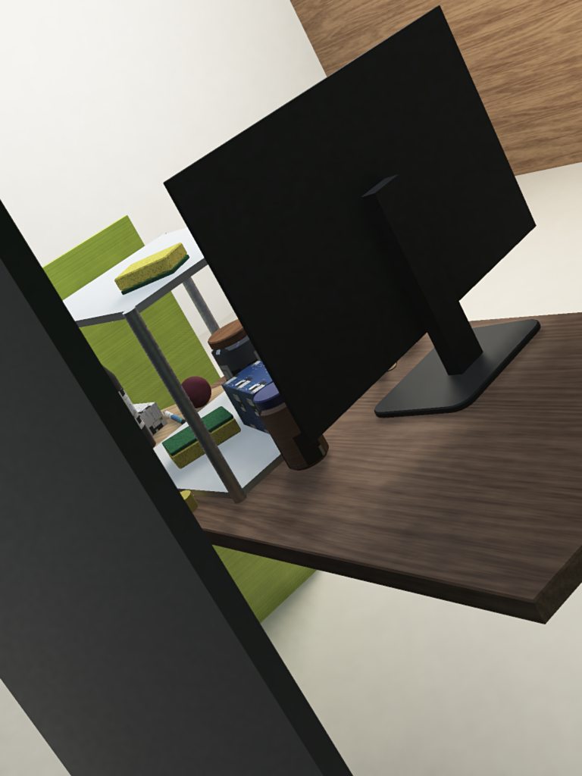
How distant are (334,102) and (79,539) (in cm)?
69.4

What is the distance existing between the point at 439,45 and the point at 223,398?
680 millimetres

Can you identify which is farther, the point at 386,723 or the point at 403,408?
the point at 386,723

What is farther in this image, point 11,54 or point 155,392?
point 11,54

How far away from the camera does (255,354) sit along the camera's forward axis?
1639mm

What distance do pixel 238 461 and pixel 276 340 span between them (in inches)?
12.87

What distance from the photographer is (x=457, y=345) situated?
139.6 cm

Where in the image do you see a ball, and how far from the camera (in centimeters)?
(197, 390), 182.2 centimeters

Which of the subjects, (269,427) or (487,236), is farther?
(487,236)

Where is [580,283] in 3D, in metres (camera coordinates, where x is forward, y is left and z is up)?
(3.270, -0.898, 0.326)

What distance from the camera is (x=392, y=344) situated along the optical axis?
135.4 cm

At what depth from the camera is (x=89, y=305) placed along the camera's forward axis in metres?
1.492

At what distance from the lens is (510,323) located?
4.833 ft

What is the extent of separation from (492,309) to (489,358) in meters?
2.082

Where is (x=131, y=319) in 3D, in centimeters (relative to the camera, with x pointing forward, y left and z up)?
(131.4, 19.9, 8.6)

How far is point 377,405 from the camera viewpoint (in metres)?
1.448

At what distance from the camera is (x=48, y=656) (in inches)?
51.09

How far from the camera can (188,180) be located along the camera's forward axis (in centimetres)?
116.1
